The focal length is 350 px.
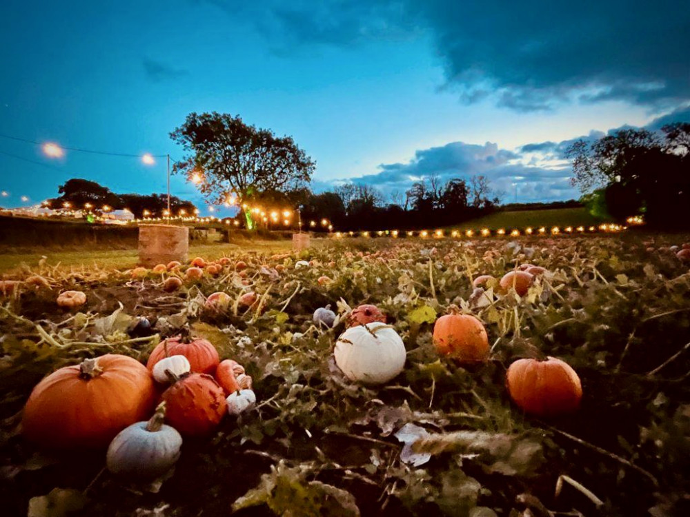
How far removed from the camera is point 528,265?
148 inches

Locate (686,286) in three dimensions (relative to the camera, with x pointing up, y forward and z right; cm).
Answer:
(-16, 199, 193)

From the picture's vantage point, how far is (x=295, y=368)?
6.37ft

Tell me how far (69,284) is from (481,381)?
500 centimetres

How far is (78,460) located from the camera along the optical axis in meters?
1.33

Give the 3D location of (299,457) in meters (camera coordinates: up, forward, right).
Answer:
(-0.76, 1.35, -0.17)

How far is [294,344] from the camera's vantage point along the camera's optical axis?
2416mm

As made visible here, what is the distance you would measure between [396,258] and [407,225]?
3702cm

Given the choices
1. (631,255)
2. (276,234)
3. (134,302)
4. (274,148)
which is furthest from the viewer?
(274,148)

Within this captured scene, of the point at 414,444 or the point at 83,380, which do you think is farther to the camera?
the point at 83,380

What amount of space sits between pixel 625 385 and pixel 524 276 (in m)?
1.69

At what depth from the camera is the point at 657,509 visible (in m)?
0.83

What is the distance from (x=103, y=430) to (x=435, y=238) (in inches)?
858

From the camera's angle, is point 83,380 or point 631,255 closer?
point 83,380

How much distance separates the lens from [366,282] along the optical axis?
3689 mm

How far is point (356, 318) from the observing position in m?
2.37

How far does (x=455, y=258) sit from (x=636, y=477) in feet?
16.3

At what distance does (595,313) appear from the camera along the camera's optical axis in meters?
1.89

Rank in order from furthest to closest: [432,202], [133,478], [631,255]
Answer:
[432,202], [631,255], [133,478]

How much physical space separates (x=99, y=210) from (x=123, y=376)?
8195 cm

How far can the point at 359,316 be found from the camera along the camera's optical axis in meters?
2.38

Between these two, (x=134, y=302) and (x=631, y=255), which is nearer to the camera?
(x=134, y=302)

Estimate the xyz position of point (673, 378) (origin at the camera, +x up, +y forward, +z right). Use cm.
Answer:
(-51, 150, 140)
